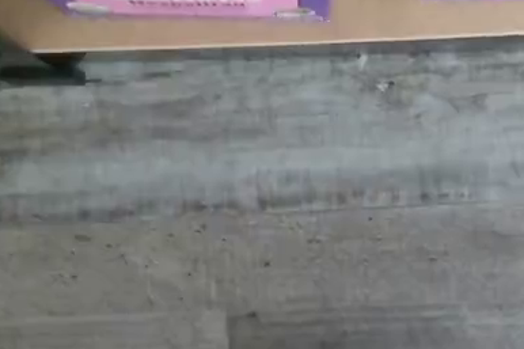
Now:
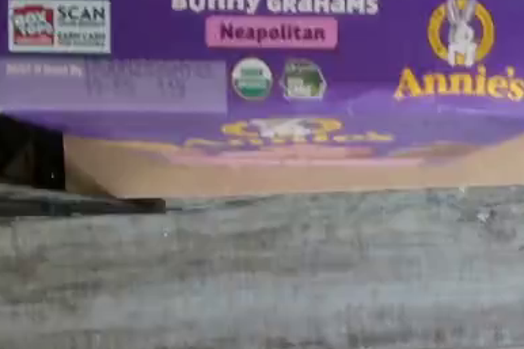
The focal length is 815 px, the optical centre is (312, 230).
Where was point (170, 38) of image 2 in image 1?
out of view
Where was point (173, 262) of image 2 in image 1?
[94, 131]
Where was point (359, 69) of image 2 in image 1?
out of view
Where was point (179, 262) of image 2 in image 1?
[100, 131]
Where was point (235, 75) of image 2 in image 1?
out of view
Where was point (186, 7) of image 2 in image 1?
out of view
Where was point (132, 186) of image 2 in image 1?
[44, 41]
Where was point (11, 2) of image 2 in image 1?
out of view
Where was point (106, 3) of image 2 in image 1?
out of view
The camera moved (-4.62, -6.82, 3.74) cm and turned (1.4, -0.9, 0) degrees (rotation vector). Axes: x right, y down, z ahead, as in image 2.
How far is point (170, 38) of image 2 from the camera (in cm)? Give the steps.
Same point in image 1: out of view, so can't triangulate
Depth ≈ 19.7 cm
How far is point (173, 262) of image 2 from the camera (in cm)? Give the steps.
Same point in image 1: (94, 131)
Lens distortion: small
Without the rotation = (94, 131) rotated by (-1.4, 0.9, 0) degrees = (108, 152)
Parallax in y = 152 - 262 = -110 px
Pixels from centre = 152 - 230 = -78 px
Depth = (focal length * move down - pixels from centre * move ahead) / parallax = (815 * (-6.82) - (-78) * 3.74) / (-110) = (-5558.3 - (-291.72)) / (-110) = -5266.58 / (-110) = 47.9 cm
